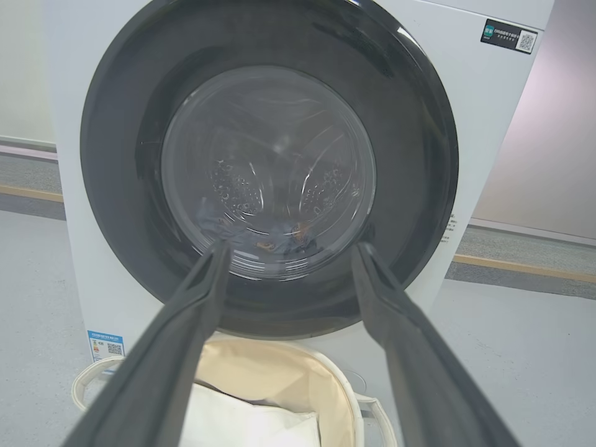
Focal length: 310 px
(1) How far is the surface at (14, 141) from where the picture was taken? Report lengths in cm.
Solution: About 116.1 cm from the camera.
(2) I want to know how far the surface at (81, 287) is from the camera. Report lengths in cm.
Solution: About 50.8 cm from the camera.
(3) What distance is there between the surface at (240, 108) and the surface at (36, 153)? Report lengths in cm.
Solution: Around 121.5 cm, point to point.
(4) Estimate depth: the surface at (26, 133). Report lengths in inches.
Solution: That's 45.1 in.
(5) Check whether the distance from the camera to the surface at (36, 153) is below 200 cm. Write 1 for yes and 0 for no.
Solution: 1
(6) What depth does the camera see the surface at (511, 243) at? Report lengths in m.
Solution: The surface at (511, 243) sits about 1.355 m away.
